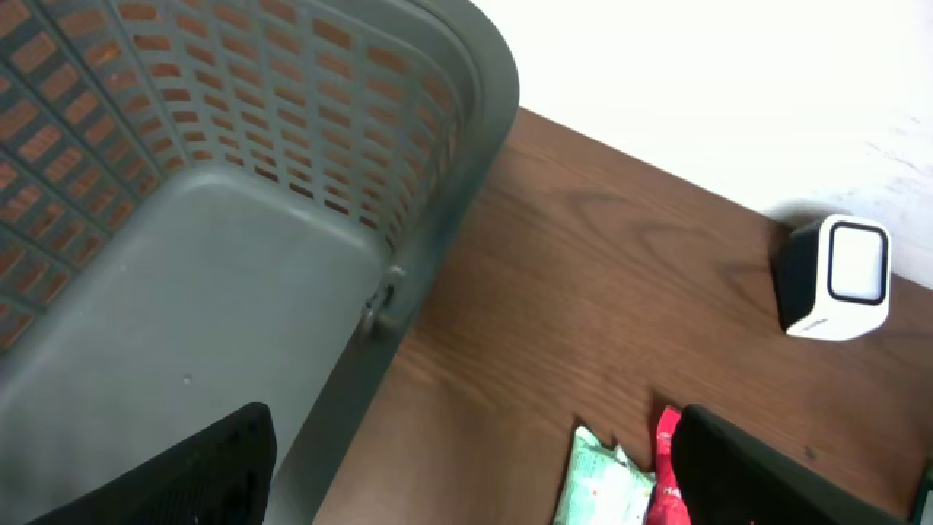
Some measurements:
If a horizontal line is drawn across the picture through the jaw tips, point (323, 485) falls below it.
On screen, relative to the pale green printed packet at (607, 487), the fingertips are higher.
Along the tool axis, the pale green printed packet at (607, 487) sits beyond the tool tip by 21.0 cm.
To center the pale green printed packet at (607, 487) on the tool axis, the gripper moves 11.9 cm to the right and 28.1 cm down.
